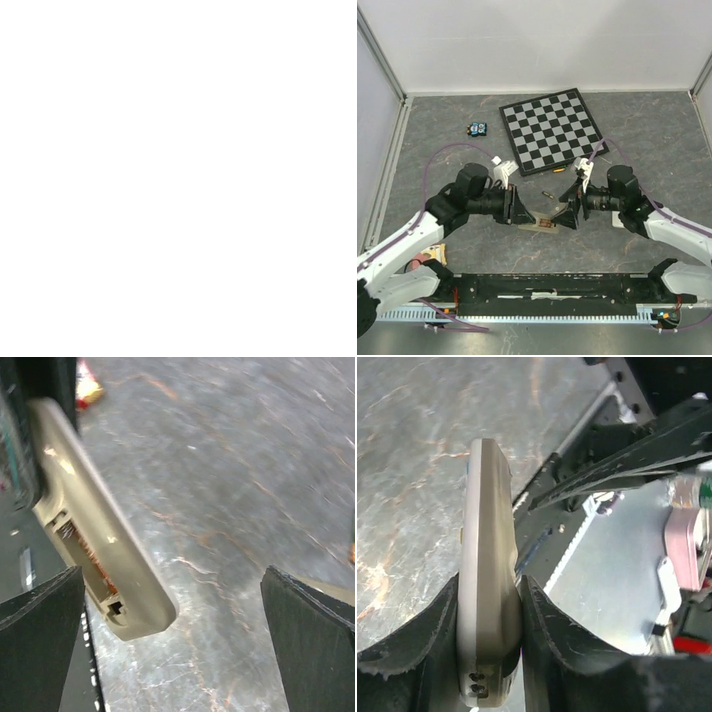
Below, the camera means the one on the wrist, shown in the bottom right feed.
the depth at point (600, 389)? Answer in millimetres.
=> 525 mm
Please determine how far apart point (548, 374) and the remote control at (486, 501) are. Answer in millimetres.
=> 327 mm
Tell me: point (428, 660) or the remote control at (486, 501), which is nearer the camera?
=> point (428, 660)
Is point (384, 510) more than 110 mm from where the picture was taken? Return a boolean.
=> true
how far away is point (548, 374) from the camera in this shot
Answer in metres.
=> 0.421 m
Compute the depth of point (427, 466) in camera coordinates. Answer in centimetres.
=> 29.2 cm
